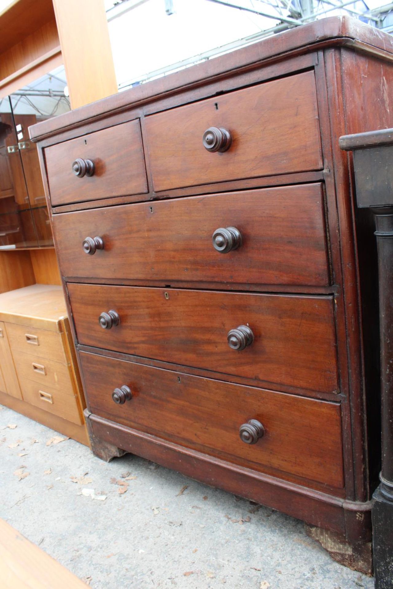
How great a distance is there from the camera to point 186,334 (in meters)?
1.33

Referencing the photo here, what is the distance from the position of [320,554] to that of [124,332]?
0.86 m

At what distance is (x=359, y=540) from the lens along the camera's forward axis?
1.09m

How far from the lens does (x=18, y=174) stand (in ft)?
8.53

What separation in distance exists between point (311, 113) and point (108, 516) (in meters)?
1.33

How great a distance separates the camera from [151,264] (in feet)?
4.46

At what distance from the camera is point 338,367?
1035 millimetres

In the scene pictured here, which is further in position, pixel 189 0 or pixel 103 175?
pixel 189 0

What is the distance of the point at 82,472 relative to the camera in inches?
69.4

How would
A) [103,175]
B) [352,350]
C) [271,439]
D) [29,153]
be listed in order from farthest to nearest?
[29,153], [103,175], [271,439], [352,350]

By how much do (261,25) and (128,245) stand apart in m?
6.35

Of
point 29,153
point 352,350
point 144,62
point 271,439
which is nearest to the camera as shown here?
point 352,350

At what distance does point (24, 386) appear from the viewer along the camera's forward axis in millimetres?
2199

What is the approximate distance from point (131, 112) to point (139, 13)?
4577 mm

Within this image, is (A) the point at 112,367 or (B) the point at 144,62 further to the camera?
(B) the point at 144,62

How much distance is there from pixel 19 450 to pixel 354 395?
1555 mm

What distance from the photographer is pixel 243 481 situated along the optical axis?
1.30m

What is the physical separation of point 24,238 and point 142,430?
1.58m

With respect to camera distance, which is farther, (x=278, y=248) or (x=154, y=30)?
(x=154, y=30)

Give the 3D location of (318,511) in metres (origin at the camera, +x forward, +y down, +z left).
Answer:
(1.15, 0.54, -0.31)

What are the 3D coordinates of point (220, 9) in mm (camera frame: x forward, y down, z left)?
(5570, -3450, -292)

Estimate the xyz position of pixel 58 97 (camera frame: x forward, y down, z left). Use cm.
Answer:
(209, -89, 62)

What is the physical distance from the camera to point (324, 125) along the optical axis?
932mm
